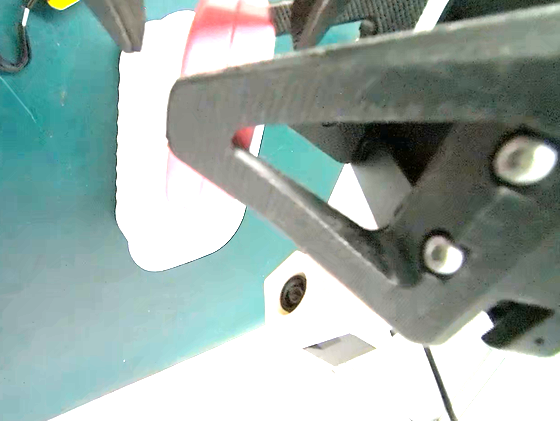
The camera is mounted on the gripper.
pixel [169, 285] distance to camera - 0.465 m.
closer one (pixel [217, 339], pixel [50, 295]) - Pixel [50, 295].
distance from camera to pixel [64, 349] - 0.361 m.
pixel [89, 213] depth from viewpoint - 0.309 m.
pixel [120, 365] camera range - 0.463 m.
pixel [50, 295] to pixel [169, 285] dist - 0.177 m.
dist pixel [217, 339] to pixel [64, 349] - 0.343 m.
